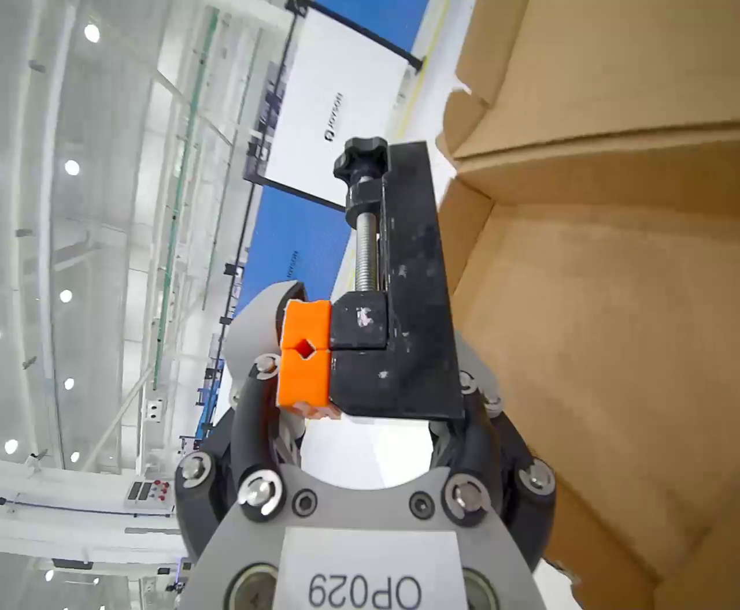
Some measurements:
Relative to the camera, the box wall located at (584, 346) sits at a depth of 0.20 meters.
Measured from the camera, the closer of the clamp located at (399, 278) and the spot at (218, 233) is the clamp located at (399, 278).
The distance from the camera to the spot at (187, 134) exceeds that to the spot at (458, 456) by 3.97 meters.
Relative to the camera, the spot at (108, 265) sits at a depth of 4.09 meters.
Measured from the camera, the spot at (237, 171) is 4.19 meters away.
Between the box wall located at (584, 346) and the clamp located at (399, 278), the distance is 0.20 meters.
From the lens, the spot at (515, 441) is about 0.08 meters away.
